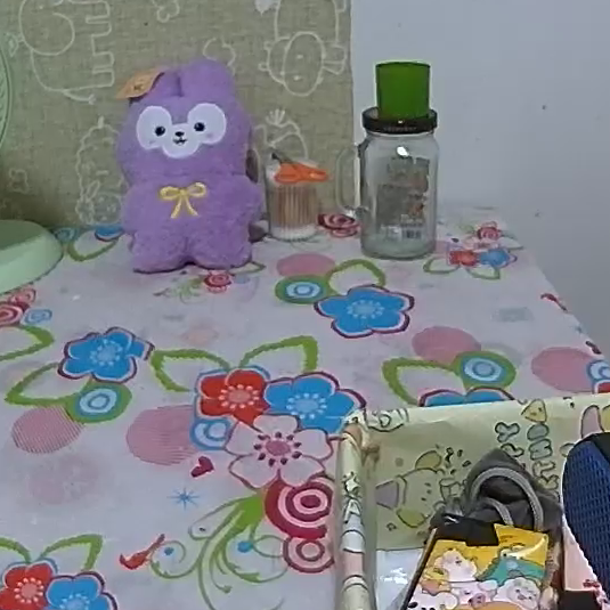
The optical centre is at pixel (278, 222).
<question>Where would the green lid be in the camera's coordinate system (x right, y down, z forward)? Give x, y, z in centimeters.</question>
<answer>(11.8, -14.3, 62.7)</answer>
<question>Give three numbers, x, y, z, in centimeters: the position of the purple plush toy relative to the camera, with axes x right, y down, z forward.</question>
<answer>(-9.1, -8.6, 67.6)</answer>
